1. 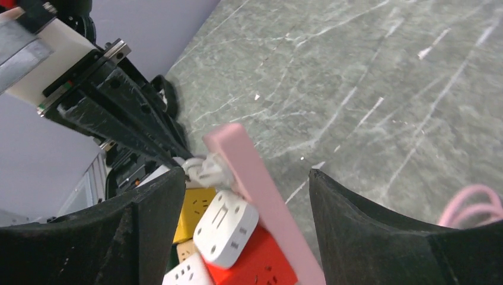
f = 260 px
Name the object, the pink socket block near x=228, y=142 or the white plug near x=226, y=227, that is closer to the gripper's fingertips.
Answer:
pink socket block
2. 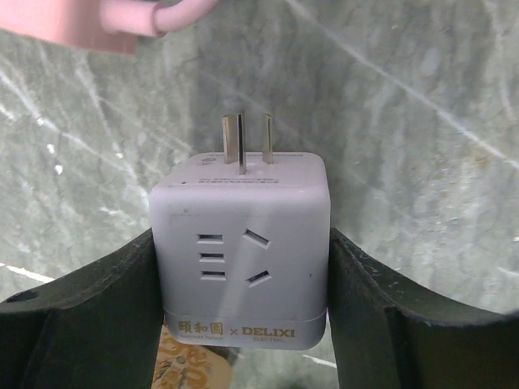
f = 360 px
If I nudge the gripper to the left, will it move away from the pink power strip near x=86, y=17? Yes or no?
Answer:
no
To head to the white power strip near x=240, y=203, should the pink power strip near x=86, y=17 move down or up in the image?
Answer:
down
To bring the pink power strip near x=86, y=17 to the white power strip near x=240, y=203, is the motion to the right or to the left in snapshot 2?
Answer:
right
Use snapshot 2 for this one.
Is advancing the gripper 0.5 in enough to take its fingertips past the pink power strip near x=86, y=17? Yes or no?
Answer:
no
